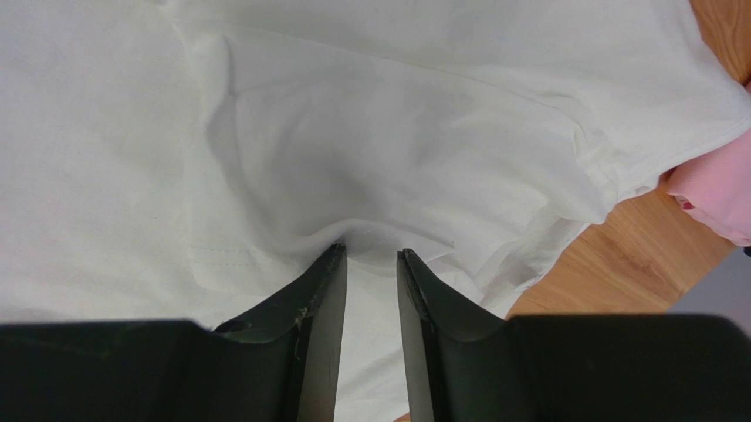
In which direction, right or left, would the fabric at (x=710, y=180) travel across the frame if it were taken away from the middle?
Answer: right
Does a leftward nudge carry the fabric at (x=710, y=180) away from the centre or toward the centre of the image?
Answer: toward the centre
